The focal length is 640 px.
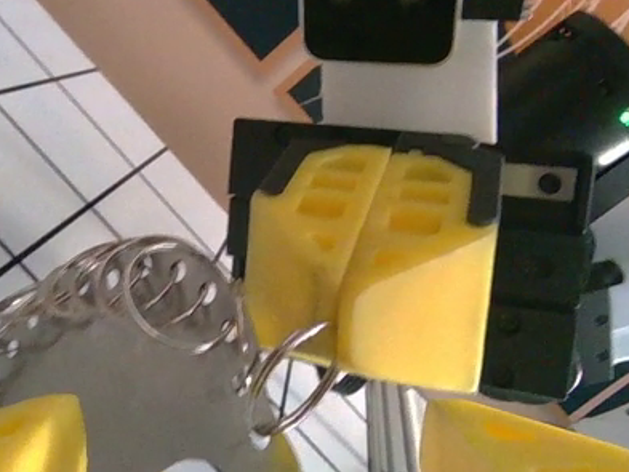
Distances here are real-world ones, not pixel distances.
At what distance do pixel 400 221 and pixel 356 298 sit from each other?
0.092ft

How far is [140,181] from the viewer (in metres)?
0.506

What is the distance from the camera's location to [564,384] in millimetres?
181

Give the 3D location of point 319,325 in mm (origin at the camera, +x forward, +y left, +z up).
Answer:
(114, -1, -16)

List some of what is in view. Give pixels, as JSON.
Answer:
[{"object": "flat plate", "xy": [199, 426]}]

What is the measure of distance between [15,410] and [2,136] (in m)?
0.349

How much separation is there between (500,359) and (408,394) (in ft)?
1.710

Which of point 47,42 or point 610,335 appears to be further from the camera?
point 47,42

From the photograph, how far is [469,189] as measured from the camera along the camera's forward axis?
0.476ft

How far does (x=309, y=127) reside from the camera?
0.599 ft

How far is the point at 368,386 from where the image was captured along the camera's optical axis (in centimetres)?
63.7

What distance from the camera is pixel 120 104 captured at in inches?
22.54

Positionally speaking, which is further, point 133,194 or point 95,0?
point 95,0

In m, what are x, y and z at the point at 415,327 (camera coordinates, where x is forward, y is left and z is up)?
(0.119, -0.018, -0.016)

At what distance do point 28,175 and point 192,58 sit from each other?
0.320m

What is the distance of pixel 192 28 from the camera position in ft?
2.118

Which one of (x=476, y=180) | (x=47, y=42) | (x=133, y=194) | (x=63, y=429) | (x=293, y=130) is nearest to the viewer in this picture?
(x=63, y=429)

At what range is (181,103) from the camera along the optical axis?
2.207 feet
